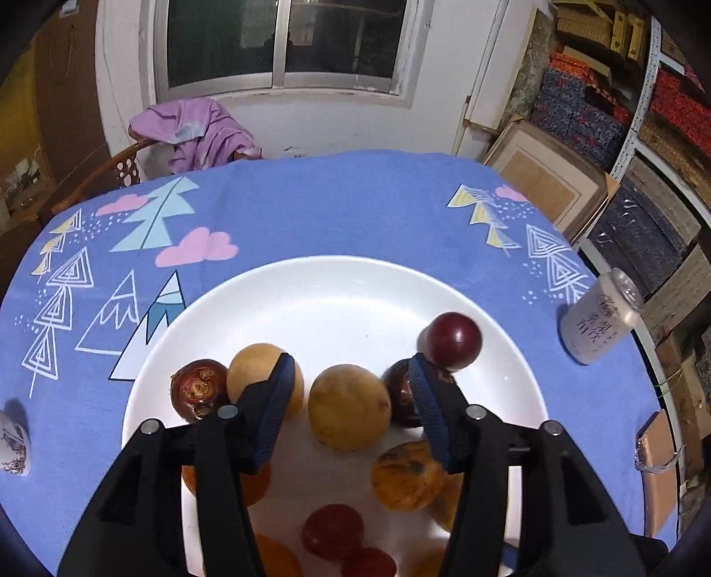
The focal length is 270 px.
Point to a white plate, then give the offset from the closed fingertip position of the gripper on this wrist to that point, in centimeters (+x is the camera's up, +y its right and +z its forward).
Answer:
(338,288), offset (3.7, -0.9, 6.4)

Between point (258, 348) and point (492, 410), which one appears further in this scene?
point (492, 410)

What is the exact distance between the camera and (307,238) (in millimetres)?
255

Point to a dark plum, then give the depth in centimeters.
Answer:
(453, 339), 15.9 centimeters

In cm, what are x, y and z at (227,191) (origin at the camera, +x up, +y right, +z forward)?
(12.1, -14.7, 28.7)

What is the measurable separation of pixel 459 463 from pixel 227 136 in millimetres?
837

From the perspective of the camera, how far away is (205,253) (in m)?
0.227

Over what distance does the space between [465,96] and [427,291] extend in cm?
130.8

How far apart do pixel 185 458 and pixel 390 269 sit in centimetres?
17.1

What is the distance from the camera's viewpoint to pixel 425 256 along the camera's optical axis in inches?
10.32

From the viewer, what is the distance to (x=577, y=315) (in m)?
0.199

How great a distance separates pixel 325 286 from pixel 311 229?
9.4 cm

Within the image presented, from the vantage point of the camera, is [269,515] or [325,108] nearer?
[269,515]

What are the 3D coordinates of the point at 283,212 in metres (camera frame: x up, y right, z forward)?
(0.084, -0.072, 0.274)

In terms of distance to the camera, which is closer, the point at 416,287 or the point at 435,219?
the point at 416,287

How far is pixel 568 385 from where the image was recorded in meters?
0.186

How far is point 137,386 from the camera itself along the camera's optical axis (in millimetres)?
113

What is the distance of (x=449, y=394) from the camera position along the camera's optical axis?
0.087m

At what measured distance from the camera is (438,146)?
1183 mm

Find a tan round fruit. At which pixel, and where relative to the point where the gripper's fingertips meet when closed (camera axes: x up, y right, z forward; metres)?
(349, 412), offset (-0.020, -0.001, -0.015)
